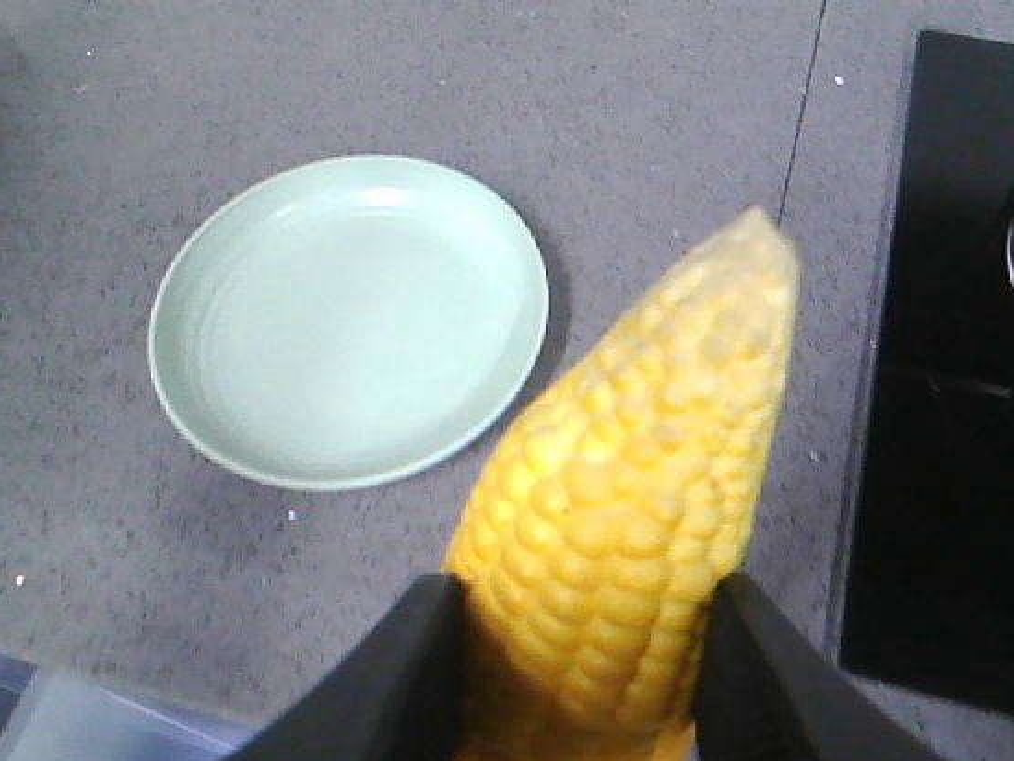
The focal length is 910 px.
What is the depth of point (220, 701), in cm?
39.4
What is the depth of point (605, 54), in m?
0.581
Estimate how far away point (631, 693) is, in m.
0.108
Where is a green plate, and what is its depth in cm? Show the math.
Position in the image: (349, 314)
Edge pixels: (150, 323), (546, 323)
Size in pixels = 546 − 150 = 396 px
Real size ≈ 19.8 cm
Depth = focal length × real size ÷ size in pixels = 910 × 19.8 ÷ 396 = 45.5 cm
